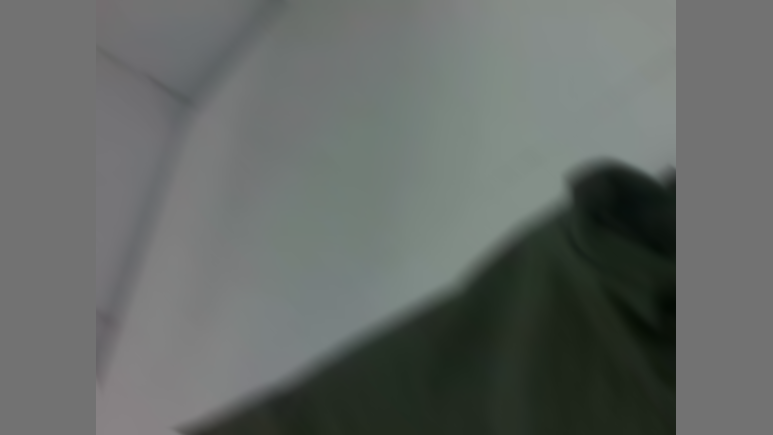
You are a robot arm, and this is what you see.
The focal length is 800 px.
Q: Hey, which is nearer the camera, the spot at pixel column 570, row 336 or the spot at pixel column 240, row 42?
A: spot at pixel column 570, row 336
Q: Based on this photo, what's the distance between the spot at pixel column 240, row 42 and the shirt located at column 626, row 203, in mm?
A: 983
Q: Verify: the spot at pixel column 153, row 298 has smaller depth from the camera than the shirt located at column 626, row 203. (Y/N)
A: N
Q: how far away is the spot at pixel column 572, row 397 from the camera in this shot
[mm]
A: 273
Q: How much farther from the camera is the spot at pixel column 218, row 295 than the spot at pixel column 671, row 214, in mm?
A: 471
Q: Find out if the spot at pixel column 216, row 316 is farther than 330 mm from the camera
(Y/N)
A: Y
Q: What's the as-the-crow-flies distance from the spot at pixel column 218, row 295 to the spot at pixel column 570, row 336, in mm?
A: 520
